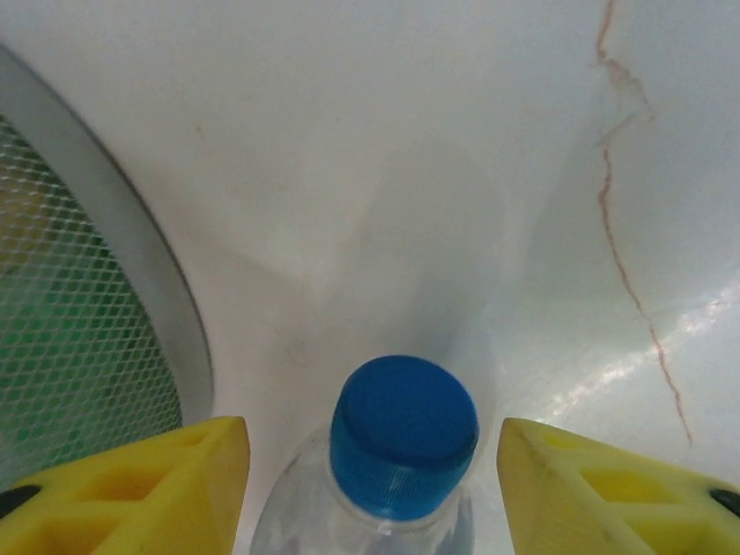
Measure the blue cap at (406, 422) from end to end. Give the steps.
Real size ≈ 3.3 cm
Opposite edges: (377, 516), (426, 361)
Size in the image = √((426 − 377)² + (516 − 361)²) = 163 px
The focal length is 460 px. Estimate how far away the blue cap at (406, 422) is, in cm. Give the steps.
Depth = focal length × real size / size in the image = 460 × 3.3 / 163 = 9.3 cm
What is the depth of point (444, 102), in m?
0.086
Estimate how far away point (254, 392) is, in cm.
16.1
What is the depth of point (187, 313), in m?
0.148
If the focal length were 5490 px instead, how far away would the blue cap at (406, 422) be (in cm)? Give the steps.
Depth = focal length × real size / size in the image = 5490 × 3.3 / 163 = 111.1 cm
